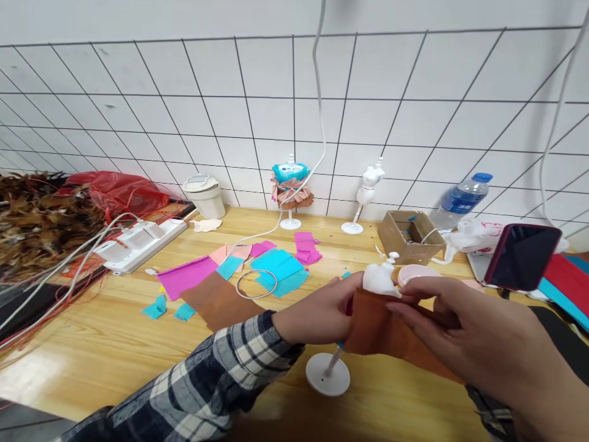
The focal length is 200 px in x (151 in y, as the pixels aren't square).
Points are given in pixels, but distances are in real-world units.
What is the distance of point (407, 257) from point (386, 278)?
28.2 cm

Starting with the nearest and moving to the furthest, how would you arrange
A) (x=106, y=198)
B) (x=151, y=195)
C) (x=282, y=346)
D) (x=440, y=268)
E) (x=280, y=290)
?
(x=282, y=346), (x=280, y=290), (x=440, y=268), (x=106, y=198), (x=151, y=195)

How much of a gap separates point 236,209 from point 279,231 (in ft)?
0.645

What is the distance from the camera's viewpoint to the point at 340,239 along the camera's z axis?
1.777 ft

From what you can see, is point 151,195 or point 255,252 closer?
point 255,252

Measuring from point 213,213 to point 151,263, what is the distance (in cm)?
22.5

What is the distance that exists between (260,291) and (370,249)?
0.996 feet

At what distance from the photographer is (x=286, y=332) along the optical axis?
0.615 ft

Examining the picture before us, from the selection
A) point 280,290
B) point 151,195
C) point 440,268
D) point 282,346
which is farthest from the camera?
point 151,195

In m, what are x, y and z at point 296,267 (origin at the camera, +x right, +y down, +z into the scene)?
(0.006, 0.142, 0.459)

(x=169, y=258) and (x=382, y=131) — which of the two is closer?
(x=382, y=131)

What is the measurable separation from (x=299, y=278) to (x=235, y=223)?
11.82 inches

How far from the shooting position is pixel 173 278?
1.418ft

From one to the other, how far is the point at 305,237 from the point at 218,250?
0.227 metres

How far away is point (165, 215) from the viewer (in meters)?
0.627

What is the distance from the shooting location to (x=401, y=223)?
0.549 metres

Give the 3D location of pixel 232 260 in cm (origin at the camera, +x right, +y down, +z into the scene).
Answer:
(-14.5, 12.5, 47.2)

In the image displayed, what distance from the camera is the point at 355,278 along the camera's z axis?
22.6 cm

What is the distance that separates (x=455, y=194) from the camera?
1.451ft

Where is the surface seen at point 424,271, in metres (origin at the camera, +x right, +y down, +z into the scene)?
(0.277, 0.143, 0.410)

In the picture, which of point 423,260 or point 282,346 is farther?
point 423,260

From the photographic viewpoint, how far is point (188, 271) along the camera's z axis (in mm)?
447

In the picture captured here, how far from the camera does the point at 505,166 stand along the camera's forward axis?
40.6 centimetres
